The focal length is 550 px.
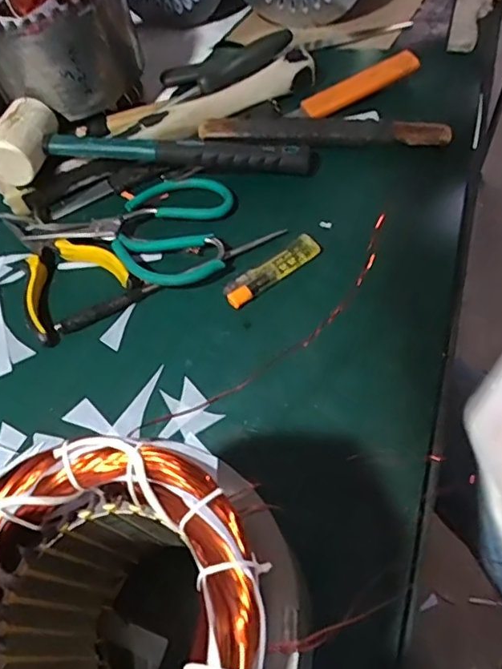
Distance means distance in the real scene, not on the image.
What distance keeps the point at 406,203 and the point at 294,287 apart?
127 millimetres

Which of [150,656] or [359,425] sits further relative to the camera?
[359,425]

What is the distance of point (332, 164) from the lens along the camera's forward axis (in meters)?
0.511

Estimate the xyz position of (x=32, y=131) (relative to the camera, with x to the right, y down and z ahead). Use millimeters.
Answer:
(-197, -183, 503)

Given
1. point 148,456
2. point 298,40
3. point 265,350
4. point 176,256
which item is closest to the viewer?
point 148,456

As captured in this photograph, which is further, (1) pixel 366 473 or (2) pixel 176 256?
(2) pixel 176 256

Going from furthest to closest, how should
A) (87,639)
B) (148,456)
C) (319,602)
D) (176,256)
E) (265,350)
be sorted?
(176,256) > (265,350) > (319,602) > (87,639) > (148,456)

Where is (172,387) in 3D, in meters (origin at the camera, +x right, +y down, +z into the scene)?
(-0.060, 0.041, 0.425)

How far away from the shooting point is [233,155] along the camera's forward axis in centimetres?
50.3

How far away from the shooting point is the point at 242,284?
450 mm

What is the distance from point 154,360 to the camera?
0.442m

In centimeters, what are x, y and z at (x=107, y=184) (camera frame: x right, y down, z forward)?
(-14.2, -14.7, 54.7)

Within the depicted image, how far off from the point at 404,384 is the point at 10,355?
0.319 m

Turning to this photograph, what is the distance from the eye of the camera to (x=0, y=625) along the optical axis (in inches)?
9.02

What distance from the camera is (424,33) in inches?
24.85

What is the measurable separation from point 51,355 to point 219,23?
470 millimetres

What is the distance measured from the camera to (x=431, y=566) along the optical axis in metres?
1.021

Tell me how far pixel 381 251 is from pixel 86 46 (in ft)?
1.090

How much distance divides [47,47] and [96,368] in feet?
0.981

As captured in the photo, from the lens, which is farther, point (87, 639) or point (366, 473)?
point (366, 473)

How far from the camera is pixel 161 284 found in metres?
0.456

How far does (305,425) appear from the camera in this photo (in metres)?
0.391

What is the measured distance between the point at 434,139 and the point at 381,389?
0.259m
